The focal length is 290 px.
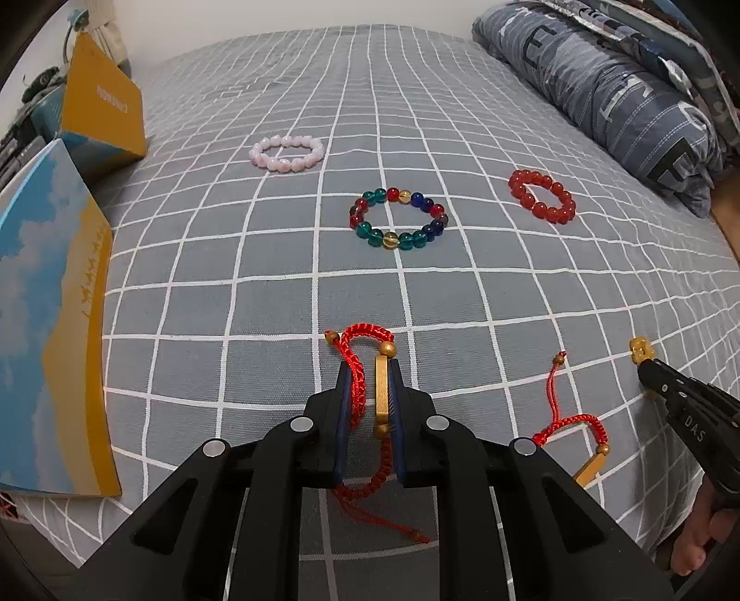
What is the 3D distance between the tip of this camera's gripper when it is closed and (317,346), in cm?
2.9

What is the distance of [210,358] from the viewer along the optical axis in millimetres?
132

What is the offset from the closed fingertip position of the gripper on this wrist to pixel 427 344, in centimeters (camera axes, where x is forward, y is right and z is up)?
(1.3, 3.1, 1.3)

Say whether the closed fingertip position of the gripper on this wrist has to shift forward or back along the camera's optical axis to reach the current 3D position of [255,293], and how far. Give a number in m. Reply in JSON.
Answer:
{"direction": "forward", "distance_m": 0.023}

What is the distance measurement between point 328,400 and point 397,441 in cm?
2.7

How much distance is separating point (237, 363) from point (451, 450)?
0.366ft

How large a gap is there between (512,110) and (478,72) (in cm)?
29.9

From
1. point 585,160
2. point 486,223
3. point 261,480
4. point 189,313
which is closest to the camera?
point 261,480

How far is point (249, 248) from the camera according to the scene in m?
0.169

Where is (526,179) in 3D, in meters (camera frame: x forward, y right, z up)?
(0.232, 0.158, 0.123)

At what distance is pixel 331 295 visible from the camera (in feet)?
0.509

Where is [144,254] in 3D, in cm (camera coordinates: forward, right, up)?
(16.5, -17.0, 3.7)

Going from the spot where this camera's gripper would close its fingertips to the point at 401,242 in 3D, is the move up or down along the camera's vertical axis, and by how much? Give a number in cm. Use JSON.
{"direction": "up", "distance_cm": 7.2}

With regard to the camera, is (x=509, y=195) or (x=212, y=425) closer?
(x=212, y=425)

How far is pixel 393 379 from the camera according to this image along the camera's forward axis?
0.103m

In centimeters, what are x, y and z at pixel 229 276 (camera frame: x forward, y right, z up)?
(15.8, -8.4, 1.6)

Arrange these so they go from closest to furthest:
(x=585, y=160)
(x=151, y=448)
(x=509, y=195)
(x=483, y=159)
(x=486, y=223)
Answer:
(x=151, y=448) < (x=486, y=223) < (x=509, y=195) < (x=483, y=159) < (x=585, y=160)

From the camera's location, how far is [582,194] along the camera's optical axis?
0.775 ft

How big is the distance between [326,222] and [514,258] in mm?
132

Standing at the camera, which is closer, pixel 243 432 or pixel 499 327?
pixel 243 432

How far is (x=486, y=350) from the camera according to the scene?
0.470 ft

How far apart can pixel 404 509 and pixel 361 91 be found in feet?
1.679

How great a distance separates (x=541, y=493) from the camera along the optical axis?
4.6 centimetres

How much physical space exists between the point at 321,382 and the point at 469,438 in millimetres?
81

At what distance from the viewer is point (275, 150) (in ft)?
0.798

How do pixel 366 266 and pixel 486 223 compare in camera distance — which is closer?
pixel 366 266

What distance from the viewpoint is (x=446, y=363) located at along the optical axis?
13.9 centimetres
